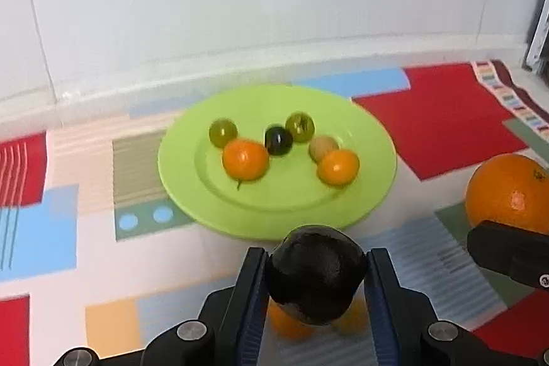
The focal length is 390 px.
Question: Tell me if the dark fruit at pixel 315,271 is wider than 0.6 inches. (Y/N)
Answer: Y

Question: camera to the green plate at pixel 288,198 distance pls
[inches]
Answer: 12.8

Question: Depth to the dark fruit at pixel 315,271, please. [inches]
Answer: 4.1

